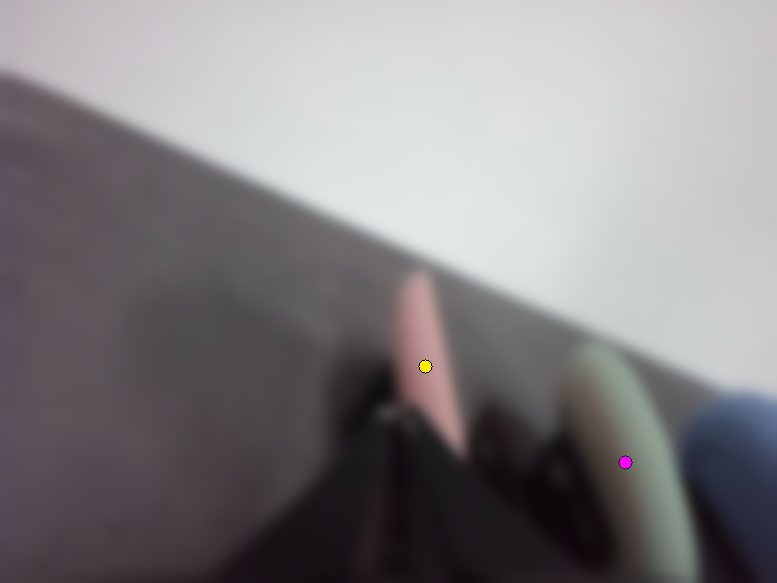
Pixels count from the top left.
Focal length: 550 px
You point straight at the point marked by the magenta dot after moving 5.1 in right and 5.2 in down.
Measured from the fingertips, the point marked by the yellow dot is 6.1 in away.
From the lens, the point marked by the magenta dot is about 12.6 in away.
